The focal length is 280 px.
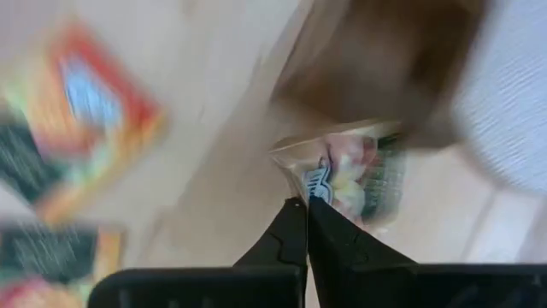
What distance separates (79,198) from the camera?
13.3 cm

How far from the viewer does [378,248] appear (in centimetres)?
6.5

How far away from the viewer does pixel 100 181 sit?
0.14 meters

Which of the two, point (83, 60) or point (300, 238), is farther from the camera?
point (83, 60)

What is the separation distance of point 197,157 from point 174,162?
1.2cm

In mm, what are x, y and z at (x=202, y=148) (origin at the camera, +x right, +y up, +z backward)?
(-39, 5, -148)

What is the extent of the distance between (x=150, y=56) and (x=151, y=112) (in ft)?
0.10

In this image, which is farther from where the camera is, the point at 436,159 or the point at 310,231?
the point at 436,159

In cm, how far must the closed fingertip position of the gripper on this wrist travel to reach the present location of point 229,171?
5.6

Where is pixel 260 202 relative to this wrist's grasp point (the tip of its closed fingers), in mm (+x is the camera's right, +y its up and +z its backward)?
(-19, -6, -47)

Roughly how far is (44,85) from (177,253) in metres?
0.10

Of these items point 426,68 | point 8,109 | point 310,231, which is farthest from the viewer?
point 426,68

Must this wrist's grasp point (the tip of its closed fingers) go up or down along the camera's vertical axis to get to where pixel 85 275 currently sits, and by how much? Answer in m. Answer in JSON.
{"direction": "down", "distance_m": 0.039}

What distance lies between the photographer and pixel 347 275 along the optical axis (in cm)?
6.0

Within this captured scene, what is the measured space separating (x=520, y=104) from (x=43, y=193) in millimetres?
298

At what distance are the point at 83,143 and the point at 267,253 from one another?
11.6 cm

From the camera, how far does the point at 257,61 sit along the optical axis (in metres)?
0.15

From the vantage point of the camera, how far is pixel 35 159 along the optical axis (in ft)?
0.42

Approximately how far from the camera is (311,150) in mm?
115

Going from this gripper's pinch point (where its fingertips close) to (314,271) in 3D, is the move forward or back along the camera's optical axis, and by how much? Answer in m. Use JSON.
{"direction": "back", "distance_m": 0.018}

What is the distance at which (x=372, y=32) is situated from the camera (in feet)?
0.56

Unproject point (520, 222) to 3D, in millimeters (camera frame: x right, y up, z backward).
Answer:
(185, -49, -208)

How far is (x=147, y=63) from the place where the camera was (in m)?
0.14

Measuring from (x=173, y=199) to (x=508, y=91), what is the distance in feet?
0.77

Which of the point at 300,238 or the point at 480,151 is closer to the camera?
the point at 300,238

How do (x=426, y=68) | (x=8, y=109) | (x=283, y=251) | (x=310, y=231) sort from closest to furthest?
(x=283, y=251) < (x=310, y=231) < (x=8, y=109) < (x=426, y=68)

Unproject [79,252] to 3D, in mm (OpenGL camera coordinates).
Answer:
(-95, -47, -133)
